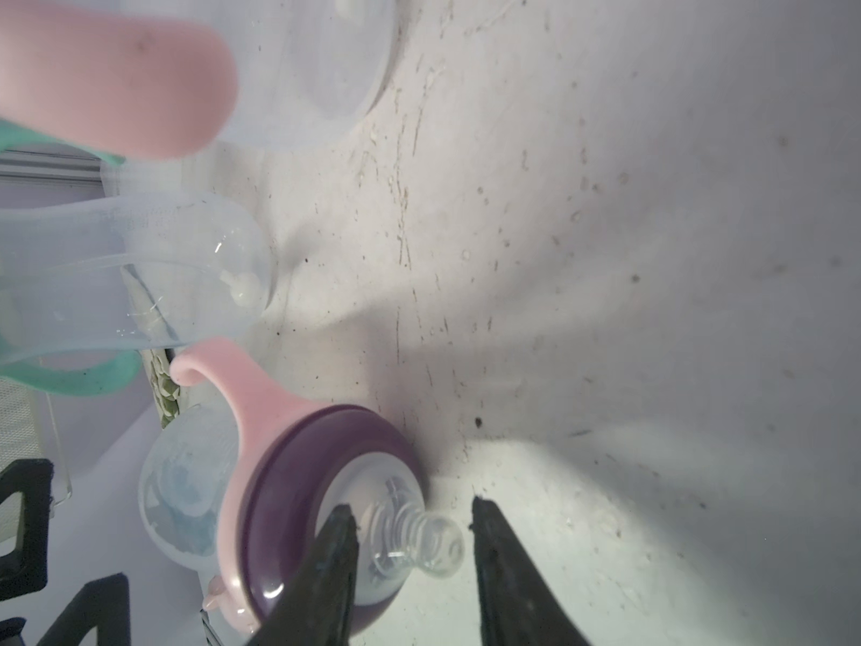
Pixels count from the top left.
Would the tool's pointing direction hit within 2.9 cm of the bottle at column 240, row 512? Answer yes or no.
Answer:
no
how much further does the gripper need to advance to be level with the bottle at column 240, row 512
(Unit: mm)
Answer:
7 mm from the fingertips.
